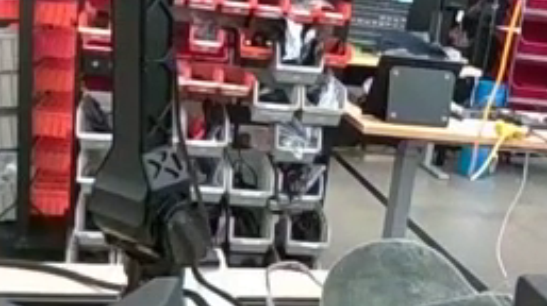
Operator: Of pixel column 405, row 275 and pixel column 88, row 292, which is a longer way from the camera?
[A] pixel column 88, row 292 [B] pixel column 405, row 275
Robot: A
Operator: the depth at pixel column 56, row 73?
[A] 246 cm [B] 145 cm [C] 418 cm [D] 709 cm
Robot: A
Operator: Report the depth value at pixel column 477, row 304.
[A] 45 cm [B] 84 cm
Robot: A
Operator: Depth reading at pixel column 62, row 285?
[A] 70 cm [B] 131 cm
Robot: A
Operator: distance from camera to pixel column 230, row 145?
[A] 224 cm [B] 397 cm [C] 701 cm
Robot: A
